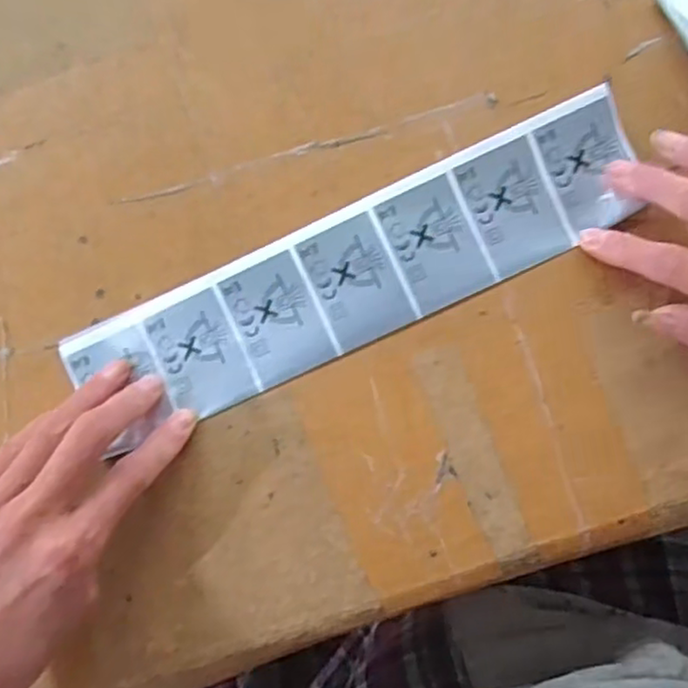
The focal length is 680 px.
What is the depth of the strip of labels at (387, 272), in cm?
33.1
